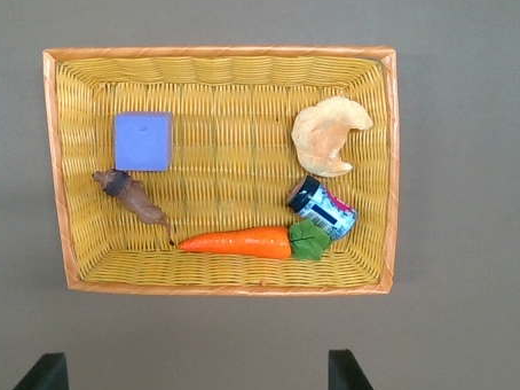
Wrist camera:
How much reach is still needed along the approach axis to get level with the basket at (235, 99)? The basket at (235, 99) is 40.0 cm ahead.
You're looking through the wrist camera. How would you move to aim straight at the basket at (235, 99)? That's 2.2 cm right and 13.3 cm up.
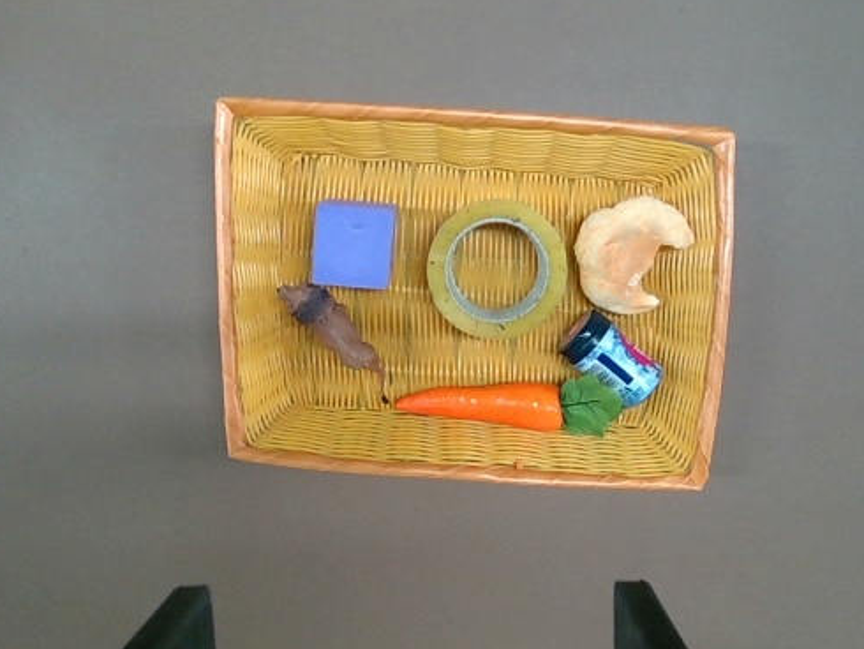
How much reach is still needed along the approach axis to get level with the tape at (485, 323)? The tape at (485, 323) is 41.4 cm ahead.
You're looking through the wrist camera. How would you move to aim straight at the tape at (485, 323)? That's 3.6 cm right and 3.0 cm up.
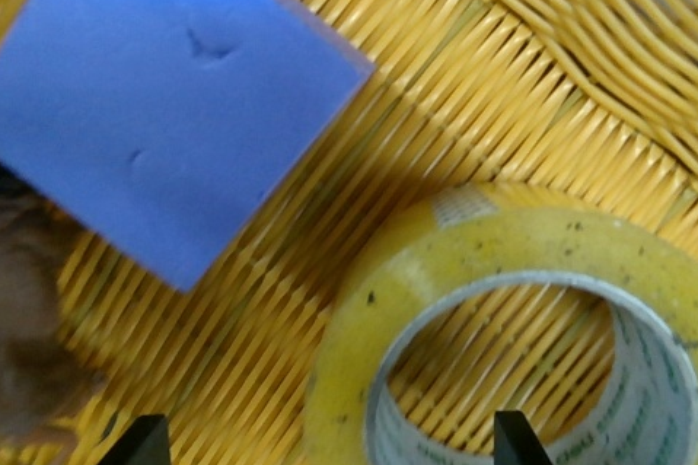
You're looking through the wrist camera. How would you move to aim straight at the yellow tray at (576, 31)? That's 6.4 cm right and 10.9 cm up.
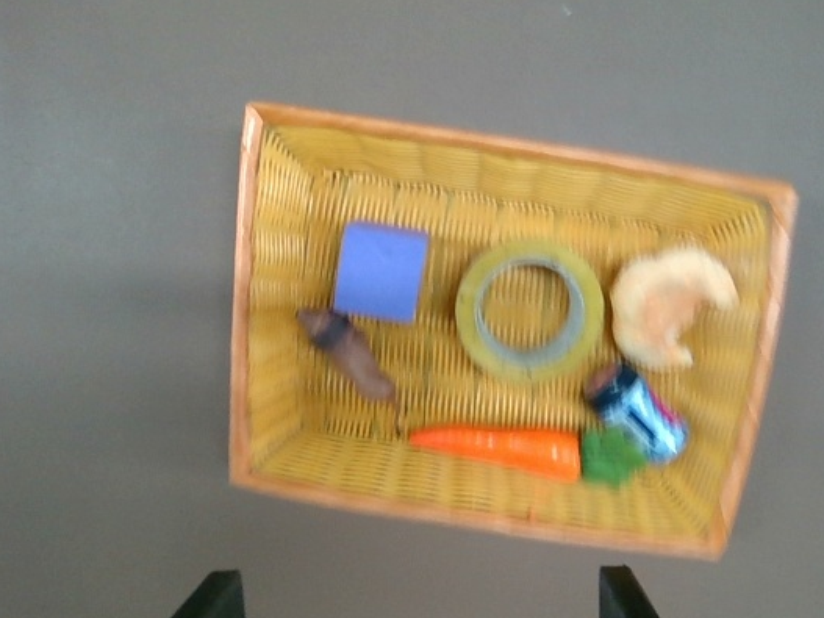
You're looking through the wrist camera. How would you move to aim straight at the tape at (530, 365)? That's 6.8 cm right and 1.5 cm up.
